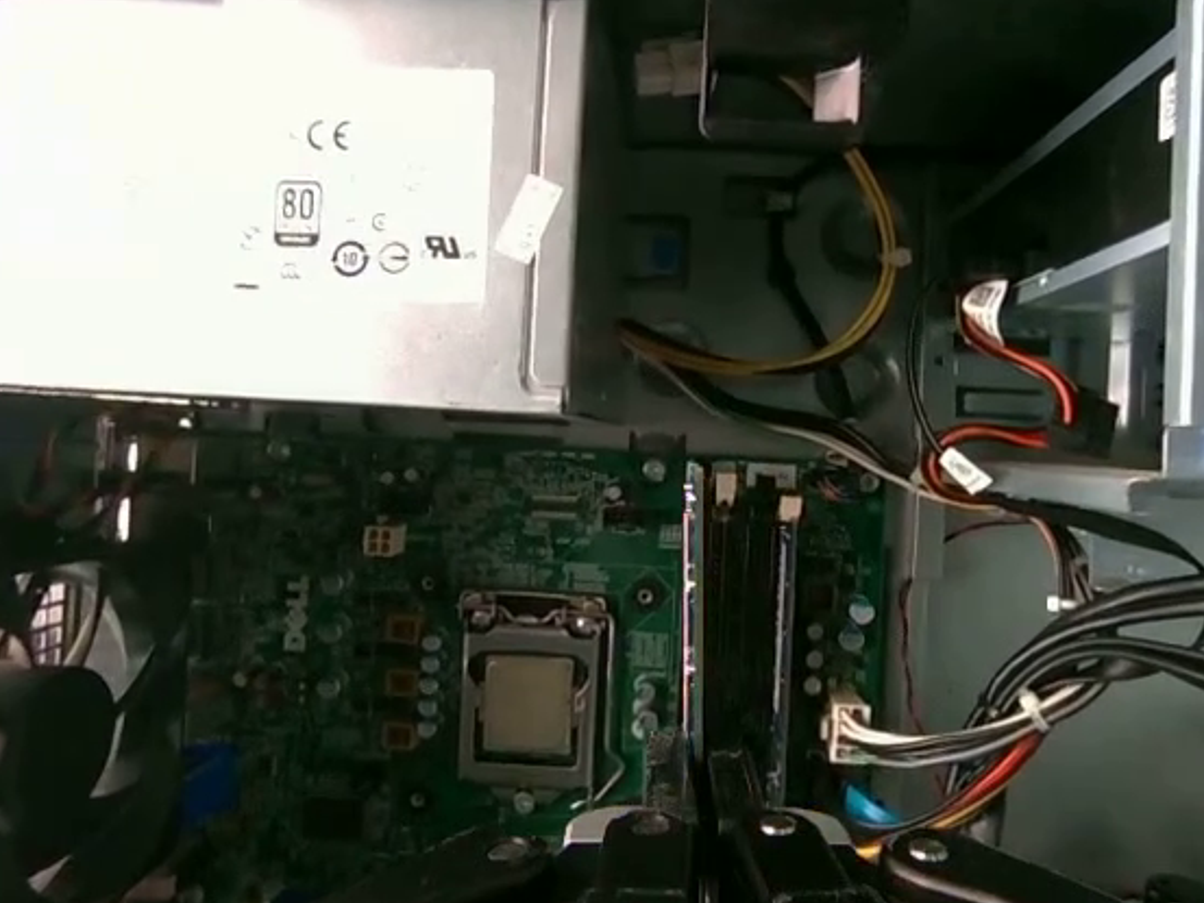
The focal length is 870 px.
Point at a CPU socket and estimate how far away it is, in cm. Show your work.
Pixel: (538, 647)
Opposite edges: (536, 595), (536, 790)
Span in the image = 790 - 595 = 195 px
Actual span: about 6.6 cm
Depth = focal length * actual span / span in the image = 870 * 6.6 / 195 = 29.4 cm
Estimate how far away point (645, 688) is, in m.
0.286
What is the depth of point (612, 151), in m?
0.218
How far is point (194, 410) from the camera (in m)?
0.288
